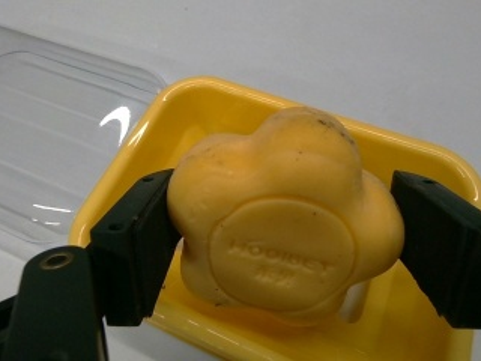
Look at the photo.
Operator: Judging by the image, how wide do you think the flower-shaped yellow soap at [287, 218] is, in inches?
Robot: Around 2.0 in, I'd say.
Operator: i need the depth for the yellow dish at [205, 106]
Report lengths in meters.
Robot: The yellow dish at [205, 106] sits about 0.141 m away.
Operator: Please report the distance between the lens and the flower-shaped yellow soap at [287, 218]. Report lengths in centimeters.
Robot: Close to 7.0 cm.
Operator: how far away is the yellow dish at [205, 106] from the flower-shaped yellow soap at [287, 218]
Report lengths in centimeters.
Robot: I get 8.6 cm.
